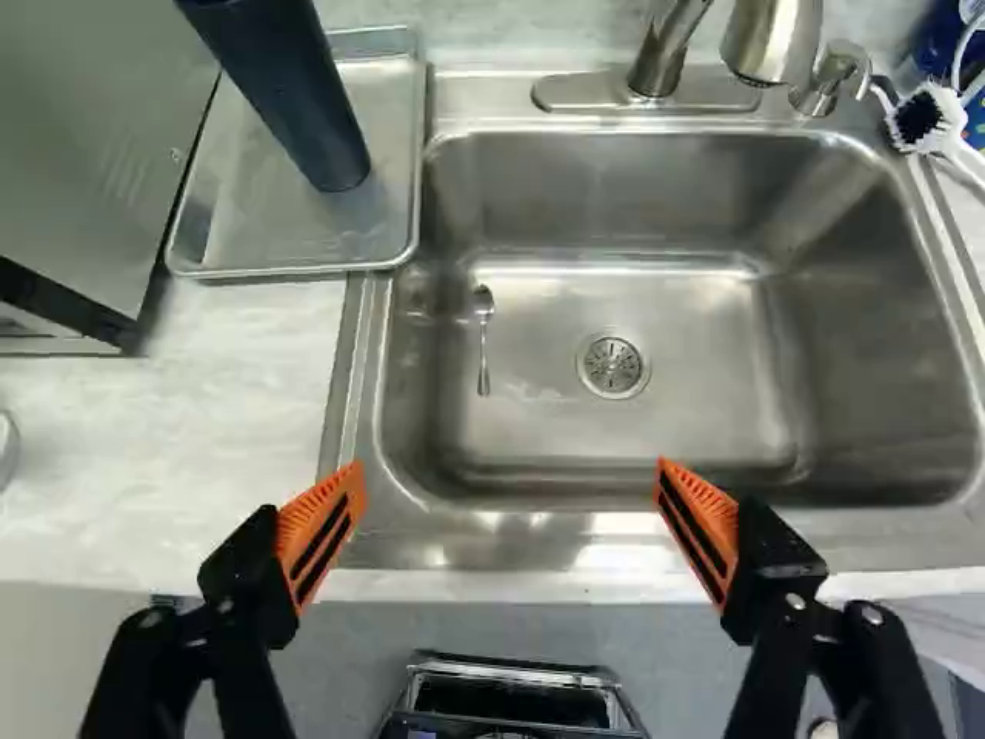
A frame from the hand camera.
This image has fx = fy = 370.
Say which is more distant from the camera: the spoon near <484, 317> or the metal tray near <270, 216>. It would be the spoon.
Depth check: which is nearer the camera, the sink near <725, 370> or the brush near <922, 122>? the brush
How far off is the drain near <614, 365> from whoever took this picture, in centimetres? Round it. Depth: 56 cm.
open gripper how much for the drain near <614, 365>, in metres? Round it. Somewhere near 0.10 m.
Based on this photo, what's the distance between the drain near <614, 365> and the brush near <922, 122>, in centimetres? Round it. Somewhere around 42 cm.
